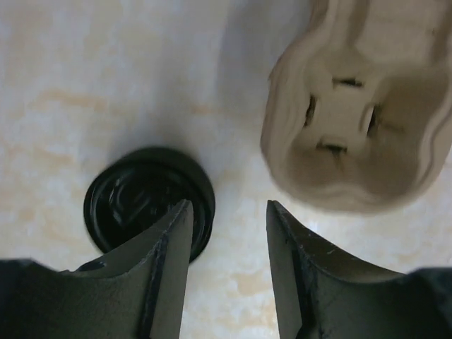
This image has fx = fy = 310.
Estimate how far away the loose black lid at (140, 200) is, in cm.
21.2
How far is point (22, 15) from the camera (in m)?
0.216
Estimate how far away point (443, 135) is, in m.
0.175
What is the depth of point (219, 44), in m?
0.225
